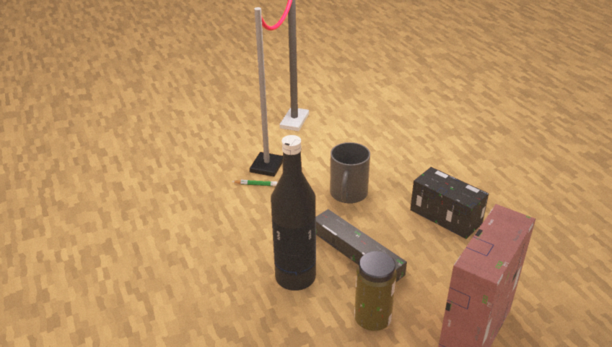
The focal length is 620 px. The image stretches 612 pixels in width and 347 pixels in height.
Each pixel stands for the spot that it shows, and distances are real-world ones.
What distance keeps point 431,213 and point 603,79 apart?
826 mm

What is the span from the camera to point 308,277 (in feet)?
3.66

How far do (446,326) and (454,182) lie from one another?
37.3cm

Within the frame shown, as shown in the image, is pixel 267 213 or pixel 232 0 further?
pixel 232 0

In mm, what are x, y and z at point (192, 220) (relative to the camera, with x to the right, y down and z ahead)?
(-235, 96, 1280)

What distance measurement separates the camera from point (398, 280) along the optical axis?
1.14 meters

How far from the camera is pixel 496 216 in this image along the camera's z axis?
957 millimetres

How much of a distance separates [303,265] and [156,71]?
954 mm

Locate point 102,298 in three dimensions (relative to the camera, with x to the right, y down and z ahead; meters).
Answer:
(-0.366, 0.223, 1.113)

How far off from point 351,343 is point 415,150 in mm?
588

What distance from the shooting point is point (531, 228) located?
0.95 meters

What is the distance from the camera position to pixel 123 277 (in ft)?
3.79

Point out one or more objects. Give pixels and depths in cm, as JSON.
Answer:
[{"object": "jar", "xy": [374, 290], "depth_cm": 98.3}, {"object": "pencil", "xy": [256, 183], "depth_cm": 136.4}, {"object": "box", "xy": [486, 280], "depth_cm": 85.4}]

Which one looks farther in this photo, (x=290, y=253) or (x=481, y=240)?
(x=290, y=253)

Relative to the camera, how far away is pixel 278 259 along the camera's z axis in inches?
43.02

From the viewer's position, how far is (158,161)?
4.746 ft

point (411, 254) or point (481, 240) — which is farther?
point (411, 254)

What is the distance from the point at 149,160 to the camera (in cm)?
144.9
